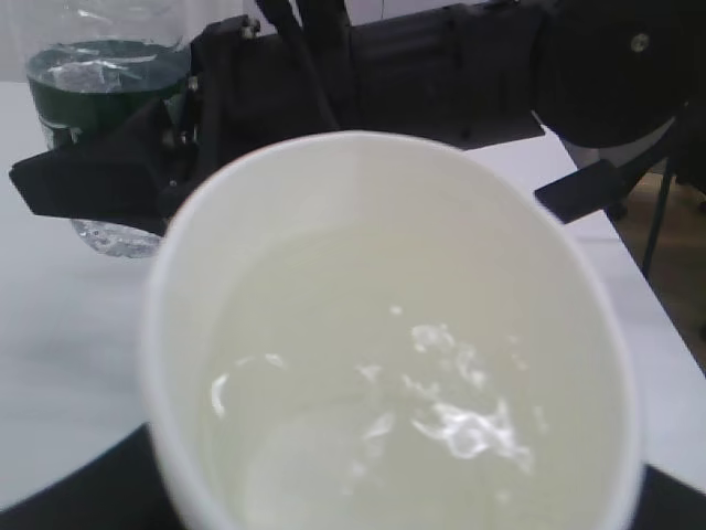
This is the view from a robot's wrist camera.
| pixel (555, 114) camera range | 0.191 m |
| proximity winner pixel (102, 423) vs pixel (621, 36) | Pixel (621, 36) |
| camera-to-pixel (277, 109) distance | 0.196 m |
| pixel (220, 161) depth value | 0.188 m |
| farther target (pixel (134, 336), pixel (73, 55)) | Pixel (134, 336) |
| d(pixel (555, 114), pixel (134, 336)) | 0.232 m |
